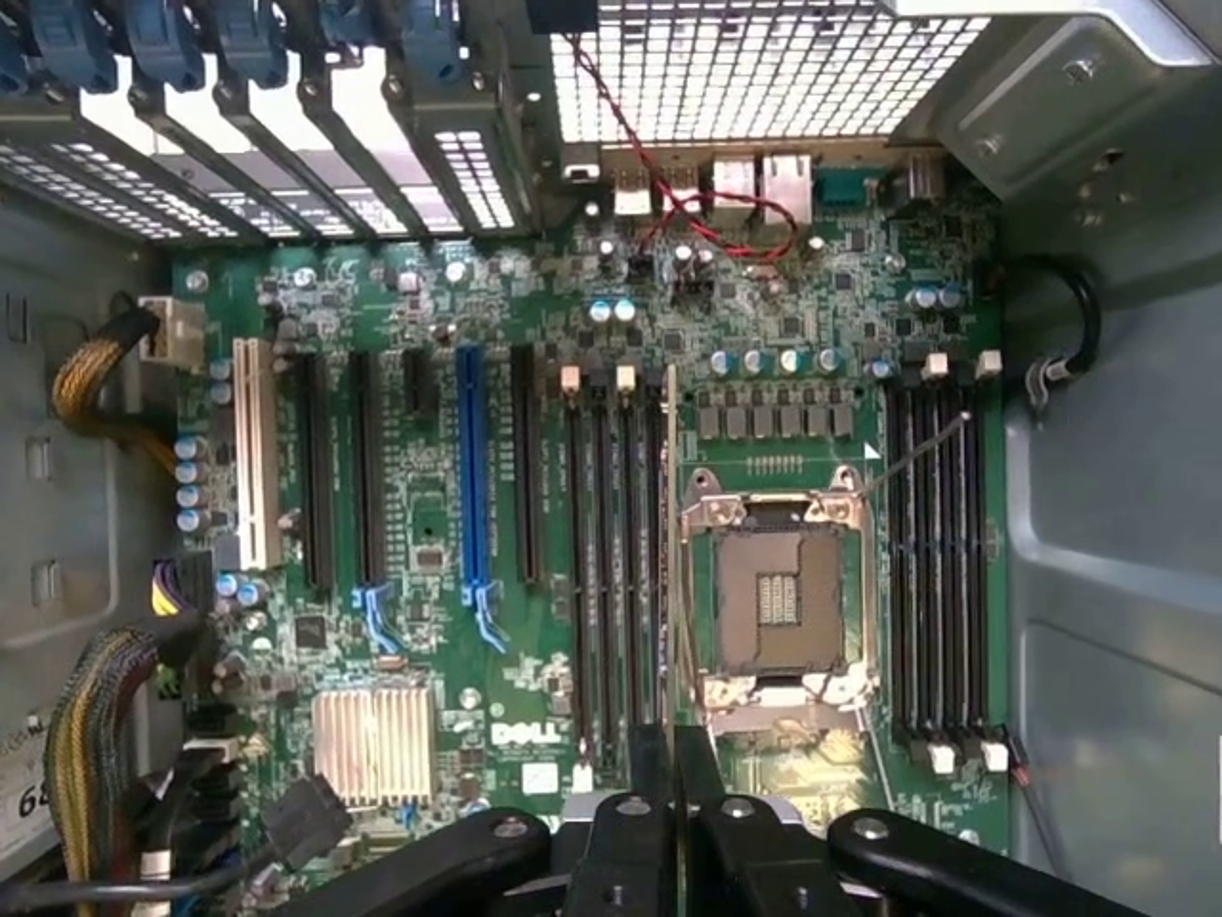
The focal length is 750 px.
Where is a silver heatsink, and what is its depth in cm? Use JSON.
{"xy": [373, 742], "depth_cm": 28.7}
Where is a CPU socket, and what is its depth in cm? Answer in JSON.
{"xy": [774, 602], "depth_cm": 29.3}
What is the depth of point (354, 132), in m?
0.198
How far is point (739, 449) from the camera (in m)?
0.293
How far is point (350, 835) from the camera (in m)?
0.293
